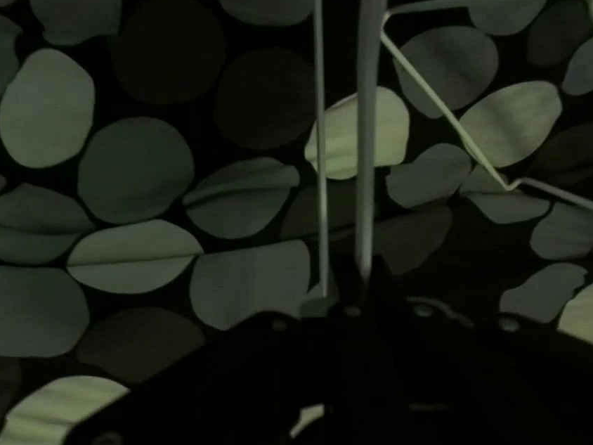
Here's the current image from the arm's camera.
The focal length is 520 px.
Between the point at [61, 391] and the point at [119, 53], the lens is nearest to the point at [119, 53].
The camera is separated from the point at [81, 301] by 0.373 m.
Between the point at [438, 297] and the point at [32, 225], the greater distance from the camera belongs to the point at [438, 297].
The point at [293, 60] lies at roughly 0.373 m from the camera.
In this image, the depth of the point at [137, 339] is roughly 0.397 m.
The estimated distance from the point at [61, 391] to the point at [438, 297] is 0.330 m.
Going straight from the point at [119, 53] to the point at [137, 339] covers 0.215 m.
